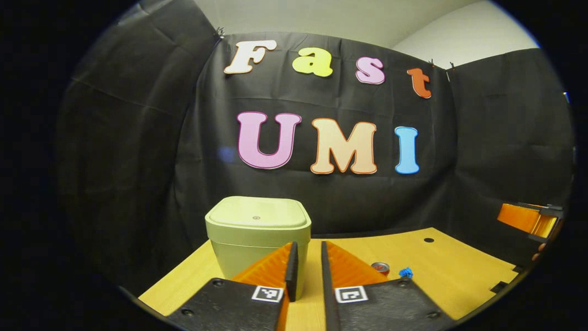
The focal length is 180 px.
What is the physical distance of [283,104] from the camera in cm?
78.7

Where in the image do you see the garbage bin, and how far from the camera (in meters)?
(257, 237), 0.262 meters

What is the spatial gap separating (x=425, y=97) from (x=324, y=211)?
3.134 ft

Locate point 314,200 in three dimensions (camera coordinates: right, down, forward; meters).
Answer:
(0.093, 0.192, 0.812)

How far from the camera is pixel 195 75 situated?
0.717m

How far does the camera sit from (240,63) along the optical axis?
0.777 meters

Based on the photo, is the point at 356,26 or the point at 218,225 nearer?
the point at 218,225

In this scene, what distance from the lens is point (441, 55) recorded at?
638 millimetres

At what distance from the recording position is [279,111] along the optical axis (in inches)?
31.00

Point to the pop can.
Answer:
(380,268)

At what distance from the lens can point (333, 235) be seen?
0.827 metres

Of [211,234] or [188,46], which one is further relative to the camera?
[188,46]

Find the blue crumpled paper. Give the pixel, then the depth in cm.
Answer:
(405, 272), 37.8 cm

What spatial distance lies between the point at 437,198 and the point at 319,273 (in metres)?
0.831

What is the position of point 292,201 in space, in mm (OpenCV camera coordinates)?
(-5, 106, 437)

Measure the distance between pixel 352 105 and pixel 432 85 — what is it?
2.011 ft

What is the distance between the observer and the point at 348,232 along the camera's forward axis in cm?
82.6

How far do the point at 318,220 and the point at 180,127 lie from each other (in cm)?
87.8

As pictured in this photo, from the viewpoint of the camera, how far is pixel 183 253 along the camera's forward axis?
754 millimetres

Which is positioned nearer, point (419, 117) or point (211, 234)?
point (211, 234)
